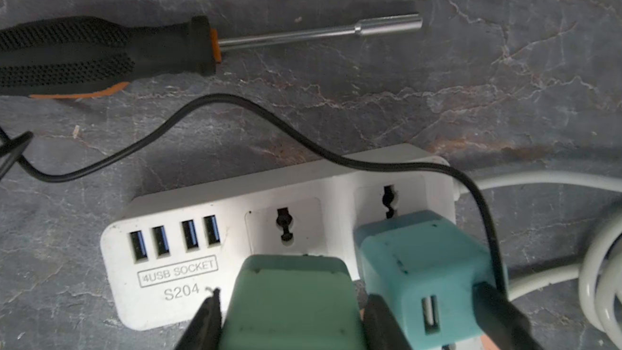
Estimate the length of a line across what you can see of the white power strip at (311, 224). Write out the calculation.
True size ≈ 15.7 cm
Edge pixels: (107, 271), (454, 193)
Size in pixels = √((454 − 107)² + (271 − 193)²) = 356 px
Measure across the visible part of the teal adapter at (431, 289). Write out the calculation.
True size ≈ 5.0 cm
Edge pixels: (412, 213), (445, 344)
Size in pixels = √((445 − 412)² + (344 − 213)²) = 135 px
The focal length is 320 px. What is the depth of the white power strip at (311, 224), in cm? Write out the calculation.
Distance = focal length × true size ÷ size in pixels = 320 × 15.7 ÷ 356 = 14.1 cm
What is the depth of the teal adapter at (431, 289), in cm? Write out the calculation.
Distance = focal length × true size ÷ size in pixels = 320 × 5.0 ÷ 135 = 11.9 cm
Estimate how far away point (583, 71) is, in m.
0.182
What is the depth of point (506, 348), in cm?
9.2
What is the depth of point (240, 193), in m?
0.142
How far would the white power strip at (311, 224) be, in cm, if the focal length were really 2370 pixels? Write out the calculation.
Distance = focal length × true size ÷ size in pixels = 2370 × 15.7 ÷ 356 = 104.5 cm
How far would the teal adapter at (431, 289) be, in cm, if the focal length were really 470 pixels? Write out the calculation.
Distance = focal length × true size ÷ size in pixels = 470 × 5.0 ÷ 135 = 17.4 cm
